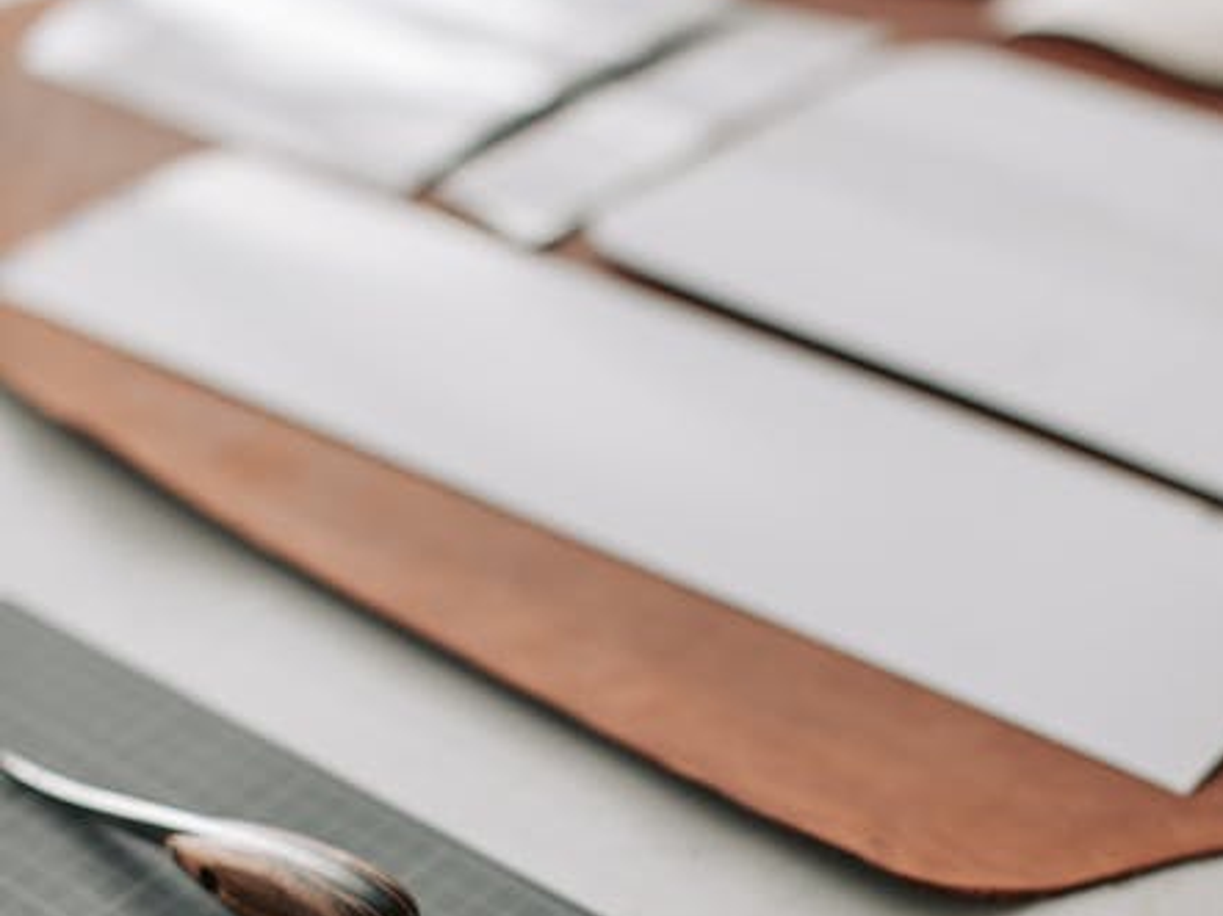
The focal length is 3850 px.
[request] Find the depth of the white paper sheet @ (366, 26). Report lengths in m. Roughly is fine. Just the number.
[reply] 1.3
